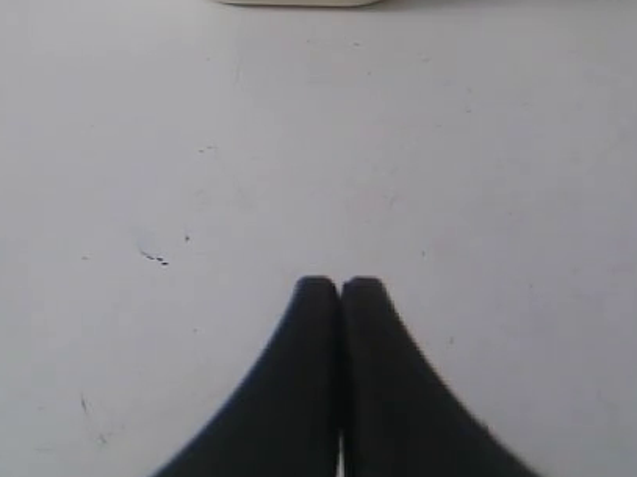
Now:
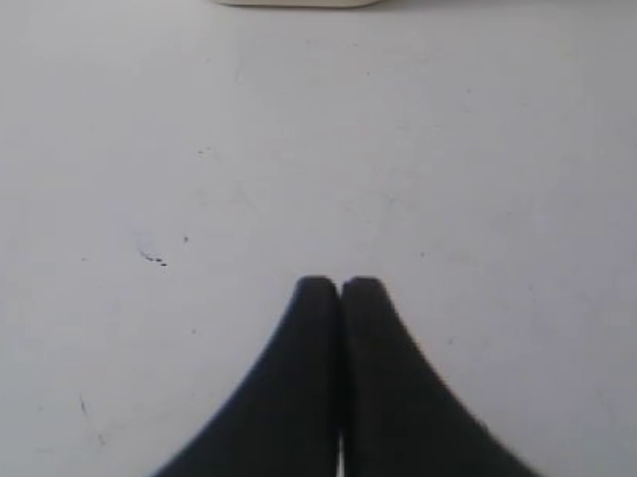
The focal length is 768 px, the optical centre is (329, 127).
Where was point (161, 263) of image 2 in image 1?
[163, 262]
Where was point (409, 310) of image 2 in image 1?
[410, 311]
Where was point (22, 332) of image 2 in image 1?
[22, 333]
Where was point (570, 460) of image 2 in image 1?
[572, 463]
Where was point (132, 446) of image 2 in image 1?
[131, 448]
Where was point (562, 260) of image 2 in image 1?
[564, 261]
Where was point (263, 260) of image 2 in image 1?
[264, 261]
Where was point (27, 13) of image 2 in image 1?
[27, 12]
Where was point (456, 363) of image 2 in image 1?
[457, 365]
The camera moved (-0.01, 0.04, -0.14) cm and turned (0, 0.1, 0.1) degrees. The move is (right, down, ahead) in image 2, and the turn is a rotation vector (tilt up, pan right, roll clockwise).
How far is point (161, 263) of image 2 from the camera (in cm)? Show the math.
In image 1: (163, 262)
Lens distortion: small
Corrected for the turn = (163, 262) rotated by (0, -0.1, -0.1) degrees = (162, 262)
Disparity in x = 162 - 161 = 1 px, too small to triangulate
Estimated depth ≈ 32.6 cm
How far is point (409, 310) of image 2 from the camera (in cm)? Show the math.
In image 1: (410, 311)
Lens distortion: small
Corrected for the turn = (410, 311) rotated by (0, -0.1, -0.1) degrees = (409, 311)
Disparity in y = 311 - 310 = 1 px, too small to triangulate
Estimated depth ≈ 30.5 cm
